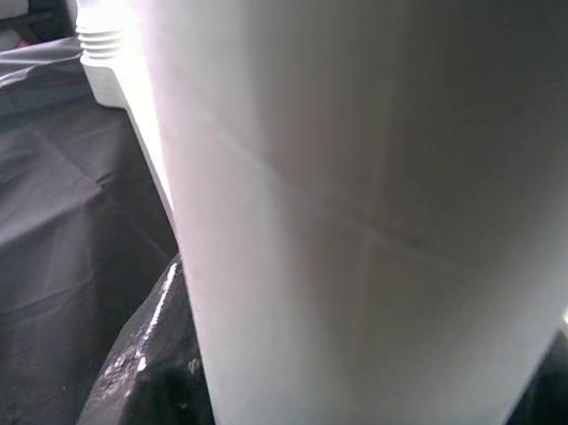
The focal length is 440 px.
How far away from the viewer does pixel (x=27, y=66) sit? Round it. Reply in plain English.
Approximately 41 centimetres.
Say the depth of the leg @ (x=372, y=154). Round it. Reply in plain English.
Close to 5 centimetres.
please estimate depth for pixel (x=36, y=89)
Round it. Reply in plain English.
Roughly 37 centimetres.
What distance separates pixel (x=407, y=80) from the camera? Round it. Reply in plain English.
About 4 centimetres from the camera.
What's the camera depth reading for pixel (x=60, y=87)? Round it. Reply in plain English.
Close to 38 centimetres.
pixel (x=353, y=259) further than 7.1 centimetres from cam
No
